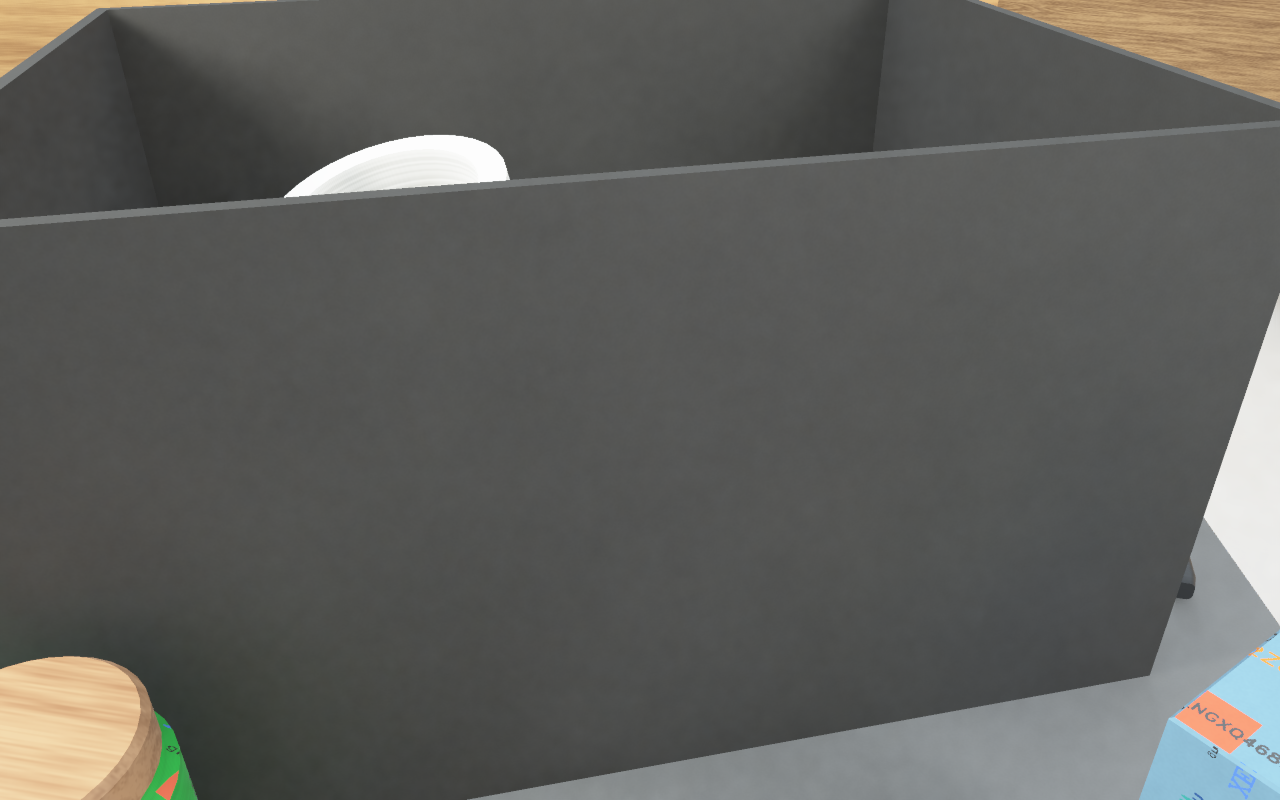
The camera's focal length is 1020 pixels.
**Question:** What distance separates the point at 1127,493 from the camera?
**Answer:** 13.8 in, roughly.

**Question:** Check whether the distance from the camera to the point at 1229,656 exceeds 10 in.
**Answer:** yes

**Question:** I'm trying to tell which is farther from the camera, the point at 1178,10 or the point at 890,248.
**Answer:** That's the point at 1178,10.

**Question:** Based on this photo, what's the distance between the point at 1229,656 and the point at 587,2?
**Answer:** The distance is about 16.4 in.

